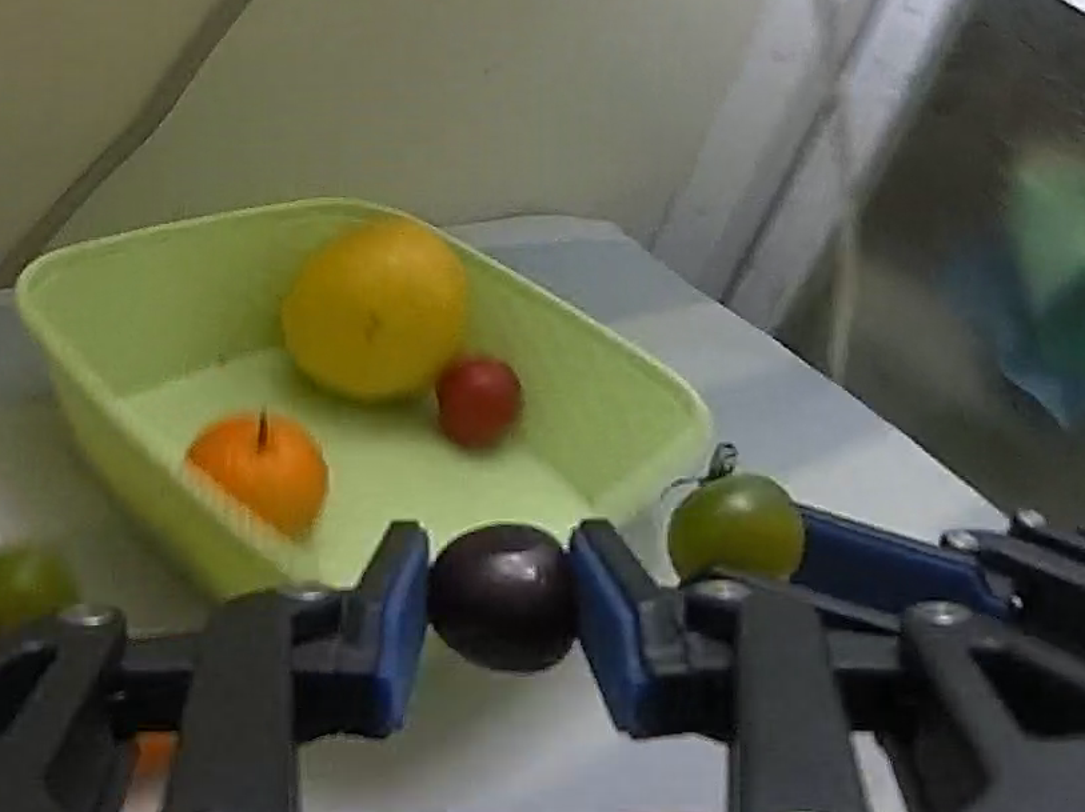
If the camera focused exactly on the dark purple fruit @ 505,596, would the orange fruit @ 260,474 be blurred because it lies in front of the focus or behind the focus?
behind the focus
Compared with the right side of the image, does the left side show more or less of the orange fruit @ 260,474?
more
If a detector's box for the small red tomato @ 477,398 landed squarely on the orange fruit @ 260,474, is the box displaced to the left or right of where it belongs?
left
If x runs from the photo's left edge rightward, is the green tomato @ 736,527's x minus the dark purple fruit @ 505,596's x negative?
no
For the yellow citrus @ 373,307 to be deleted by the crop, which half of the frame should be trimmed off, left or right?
left
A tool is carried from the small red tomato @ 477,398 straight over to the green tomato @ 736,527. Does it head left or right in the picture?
right
